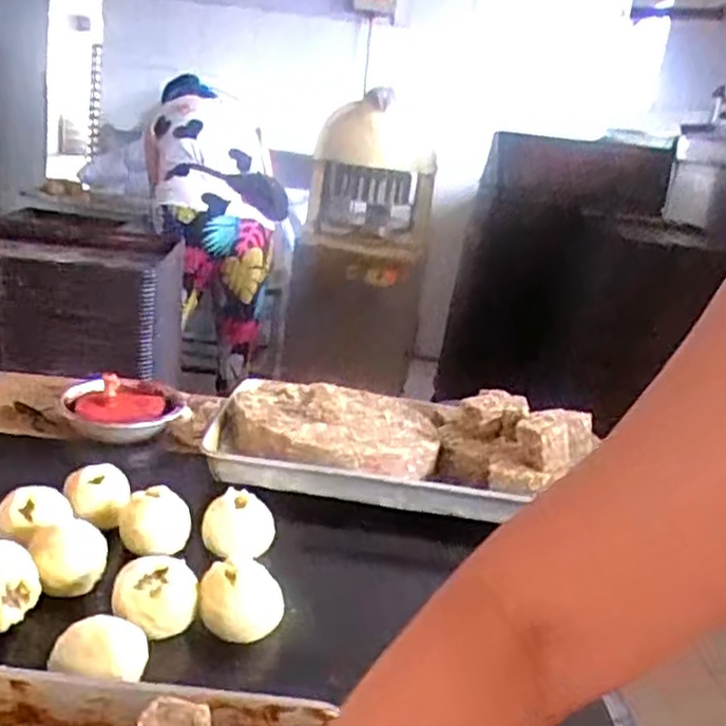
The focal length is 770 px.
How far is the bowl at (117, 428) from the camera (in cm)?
115.9
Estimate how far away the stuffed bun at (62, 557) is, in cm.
78.8
